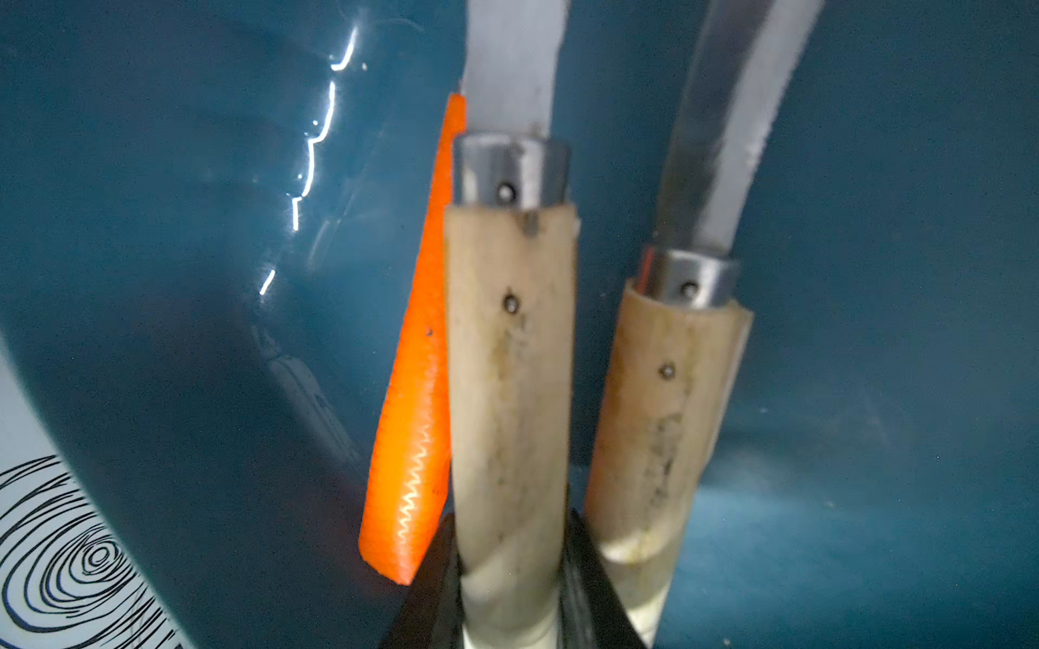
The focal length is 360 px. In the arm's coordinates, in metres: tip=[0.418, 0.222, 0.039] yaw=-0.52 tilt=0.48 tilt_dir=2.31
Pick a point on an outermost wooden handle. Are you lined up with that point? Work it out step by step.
Outermost wooden handle: at (676, 348)
Spot straight below the gripper: (512, 531)
Error right in the image ≈ 0.032 m
Error up in the image ≈ 0.054 m
Image right, in the arm's axes = (cos(yaw), sin(yaw)) = (cos(-0.52), sin(-0.52)) = (0.868, -0.497)
Image up, in the arm's axes = (-sin(yaw), cos(yaw)) = (0.497, 0.868)
Move = error right × image right + error up × image up = 0.032 × (0.868, -0.497) + 0.054 × (0.497, 0.868) = (0.055, 0.031) m
Target = tip + move = (0.418, 0.222) + (0.055, 0.031) = (0.473, 0.253) m
Length of the move = √(0.055² + 0.031²) = 0.063 m
Lined up (within 0.02 m)? 0.063 ≥ 0.02, so no
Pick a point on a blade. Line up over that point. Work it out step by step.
Blade: at (755, 32)
Spot straight below the gripper: (512, 531)
Error right in the image ≈ 0.037 m
Error up in the image ≈ 0.098 m
Image right, in the arm's axes = (cos(yaw), sin(yaw)) = (cos(-0.52), sin(-0.52)) = (0.868, -0.497)
Image up, in the arm's axes = (-sin(yaw), cos(yaw)) = (0.497, 0.868)
Move = error right × image right + error up × image up = 0.037 × (0.868, -0.497) + 0.098 × (0.497, 0.868) = (0.081, 0.067) m
Target = tip + move = (0.418, 0.222) + (0.081, 0.067) = (0.499, 0.289) m
Length of the move = √(0.081² + 0.067²) = 0.105 m
Lined up to begin with (within 0.02 m)? 0.105 ≥ 0.02, so no
